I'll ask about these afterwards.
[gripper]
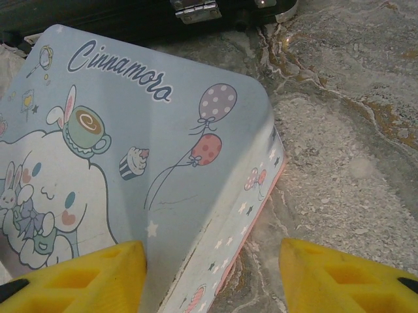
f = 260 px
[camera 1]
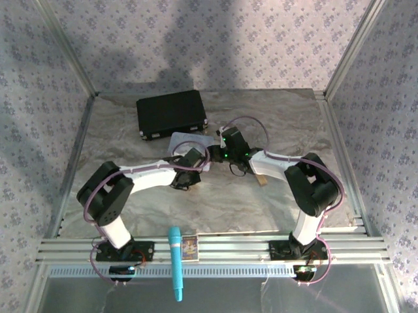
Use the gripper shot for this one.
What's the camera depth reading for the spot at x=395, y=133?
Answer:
About 5.5 in.
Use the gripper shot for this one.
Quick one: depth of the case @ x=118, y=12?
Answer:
About 7.7 in.
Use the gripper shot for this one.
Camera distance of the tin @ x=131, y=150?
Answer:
About 4.3 in.
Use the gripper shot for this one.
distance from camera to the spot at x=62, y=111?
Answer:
About 5.3 in.
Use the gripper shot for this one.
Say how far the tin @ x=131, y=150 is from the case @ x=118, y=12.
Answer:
About 5.7 in.
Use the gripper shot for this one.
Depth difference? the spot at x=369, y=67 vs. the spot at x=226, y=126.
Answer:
About 2.4 in.
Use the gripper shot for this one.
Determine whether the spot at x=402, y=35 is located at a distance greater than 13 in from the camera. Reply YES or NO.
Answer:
NO.
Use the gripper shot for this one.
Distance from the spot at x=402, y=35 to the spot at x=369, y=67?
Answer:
About 1.0 in.
